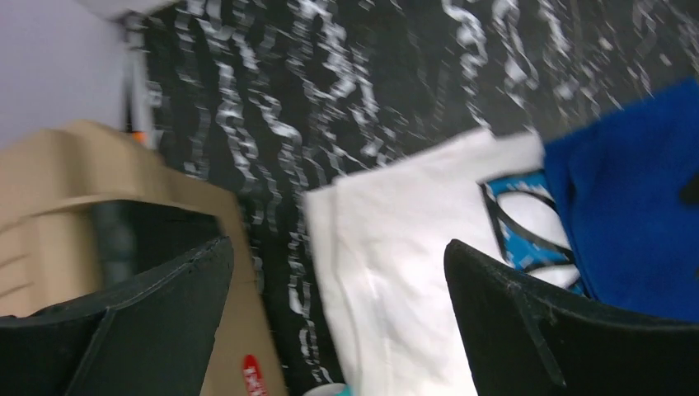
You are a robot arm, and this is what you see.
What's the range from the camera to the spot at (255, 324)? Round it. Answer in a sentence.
Along the camera's viewing axis, the spot at (255, 324) is 34 cm out.
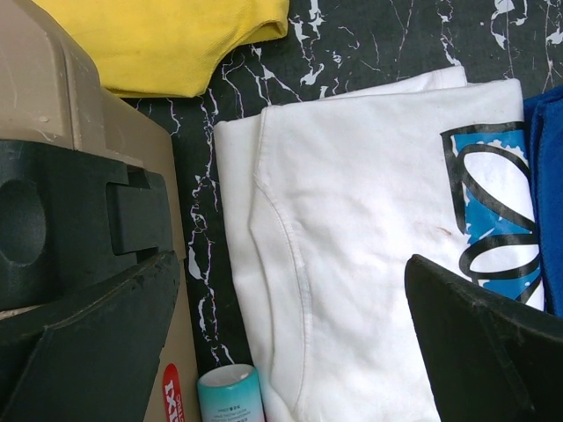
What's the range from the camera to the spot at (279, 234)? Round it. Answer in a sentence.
Along the camera's viewing axis, the spot at (279, 234) is 28 cm out.
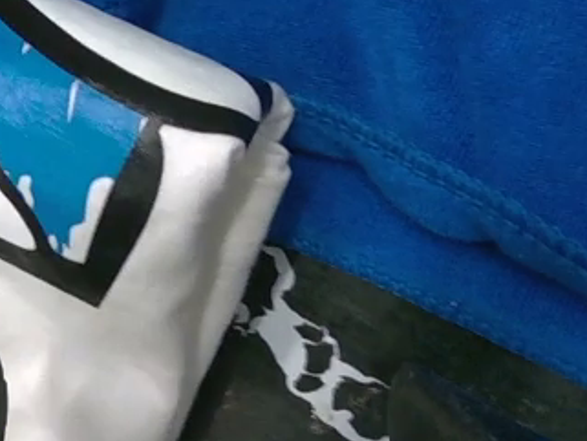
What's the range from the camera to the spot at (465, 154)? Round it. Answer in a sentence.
Along the camera's viewing axis, the spot at (465, 154) is 15 cm out.
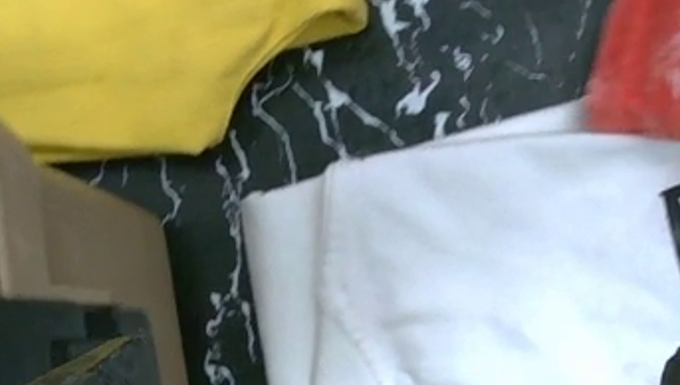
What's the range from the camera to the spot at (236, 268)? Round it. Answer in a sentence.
Along the camera's viewing axis, the spot at (236, 268) is 37 cm out.
